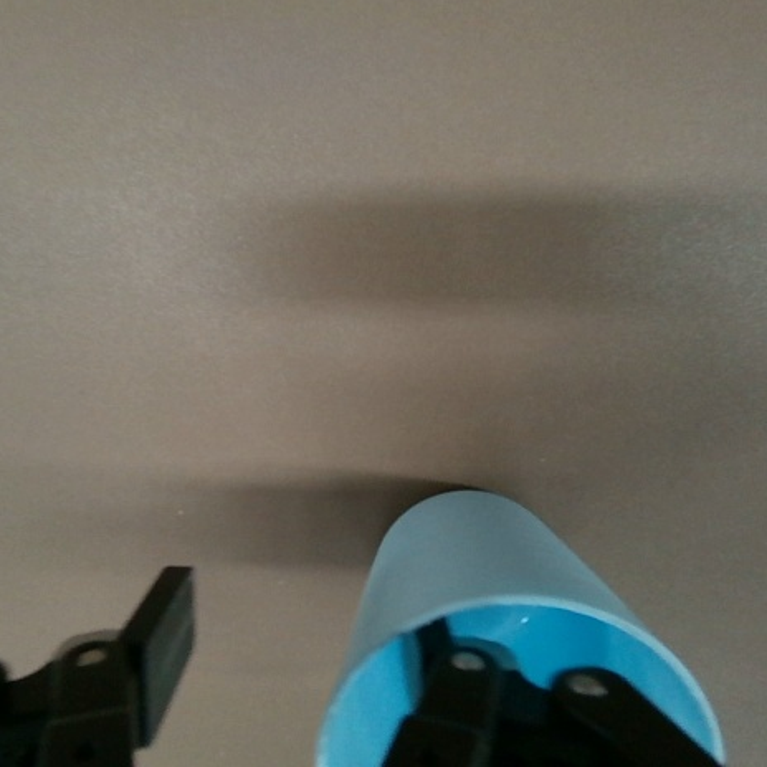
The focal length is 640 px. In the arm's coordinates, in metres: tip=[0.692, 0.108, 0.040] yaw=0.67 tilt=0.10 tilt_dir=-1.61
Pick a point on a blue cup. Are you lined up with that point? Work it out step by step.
Blue cup: at (468, 559)
Going straight down, the gripper lands at: (311, 555)
Error right in the picture ≈ 0.041 m
Error up in the picture ≈ 0.025 m
Picture right, in the arm's axes = (cos(yaw), sin(yaw)) = (cos(0.67), sin(0.67)) = (0.784, 0.621)
Picture up, in the arm's axes = (-sin(yaw), cos(yaw)) = (-0.621, 0.784)
Move = error right × picture right + error up × picture up = 0.041 × (0.784, 0.621) + 0.025 × (-0.621, 0.784) = (0.017, 0.045) m
Target = tip + move = (0.692, 0.108) + (0.017, 0.045) = (0.709, 0.153) m
Distance to move = √(0.017² + 0.045²) = 0.048 m
Lined up (within 0.02 m)? 0.048 ≥ 0.02, so no
